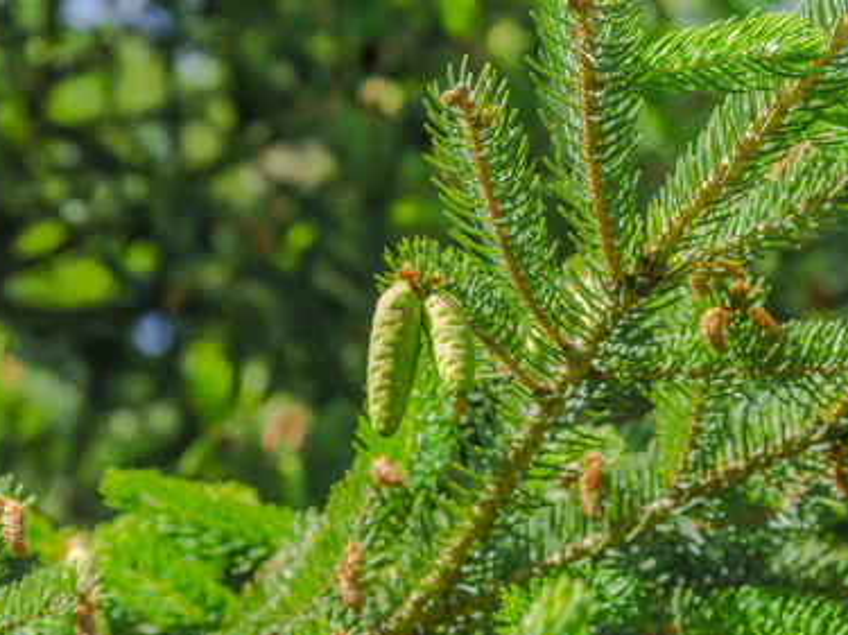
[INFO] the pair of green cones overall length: 0.053 meters
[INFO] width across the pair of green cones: 0.035 meters
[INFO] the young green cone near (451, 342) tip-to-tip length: 0.033 meters
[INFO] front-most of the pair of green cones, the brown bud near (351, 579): the pair of green cones
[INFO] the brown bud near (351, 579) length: 0.027 meters
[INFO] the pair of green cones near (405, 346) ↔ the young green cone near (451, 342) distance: 0.016 meters
